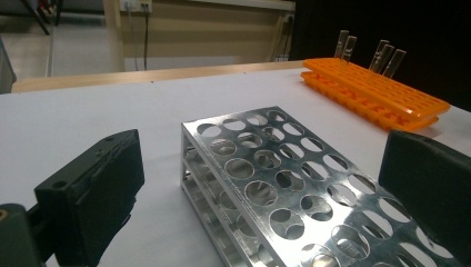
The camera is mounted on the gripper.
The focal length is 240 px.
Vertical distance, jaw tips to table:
4 inches
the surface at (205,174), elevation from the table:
2 inches
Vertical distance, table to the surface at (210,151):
3 inches
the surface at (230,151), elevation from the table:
3 inches
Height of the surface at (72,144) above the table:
0 inches
